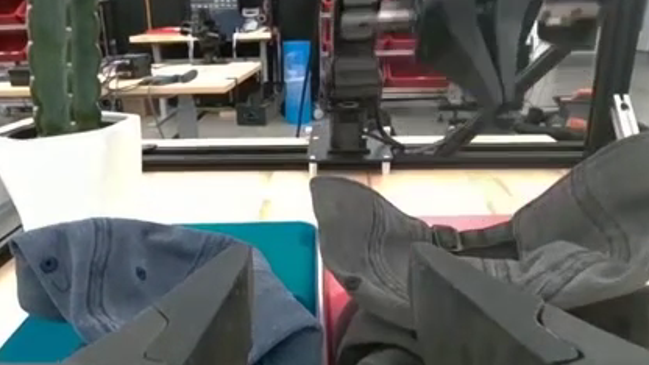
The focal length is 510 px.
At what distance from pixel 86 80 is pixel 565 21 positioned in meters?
0.418

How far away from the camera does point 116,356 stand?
60 mm

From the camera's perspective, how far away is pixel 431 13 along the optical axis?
12.81 inches

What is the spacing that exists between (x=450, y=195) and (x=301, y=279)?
0.301m

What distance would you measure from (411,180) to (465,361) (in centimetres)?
64.6

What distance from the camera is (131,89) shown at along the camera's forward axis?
210.1 centimetres

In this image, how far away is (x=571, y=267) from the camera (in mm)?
240

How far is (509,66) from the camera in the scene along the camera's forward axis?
30.8cm

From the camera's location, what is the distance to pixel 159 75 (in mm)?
2367

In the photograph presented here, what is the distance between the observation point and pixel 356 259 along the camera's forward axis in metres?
0.278

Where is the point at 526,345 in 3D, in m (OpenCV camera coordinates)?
(0.025, 0.020, 0.065)

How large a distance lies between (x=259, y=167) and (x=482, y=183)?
0.333 meters

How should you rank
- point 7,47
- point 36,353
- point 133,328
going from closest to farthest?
point 133,328, point 36,353, point 7,47

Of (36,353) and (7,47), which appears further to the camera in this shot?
(7,47)

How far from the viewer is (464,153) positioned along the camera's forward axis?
774 millimetres

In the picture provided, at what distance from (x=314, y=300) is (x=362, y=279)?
0.526 ft

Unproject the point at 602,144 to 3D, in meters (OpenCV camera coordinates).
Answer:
(0.400, -0.055, 0.756)

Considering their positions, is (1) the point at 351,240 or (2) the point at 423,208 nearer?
(1) the point at 351,240

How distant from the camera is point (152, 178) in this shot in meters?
0.764

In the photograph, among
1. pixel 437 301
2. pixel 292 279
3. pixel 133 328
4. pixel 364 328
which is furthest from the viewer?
pixel 292 279

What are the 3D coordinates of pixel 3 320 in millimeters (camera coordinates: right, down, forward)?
(-278, 120, 415)

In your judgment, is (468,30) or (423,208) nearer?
(468,30)

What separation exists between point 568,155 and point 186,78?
6.202ft
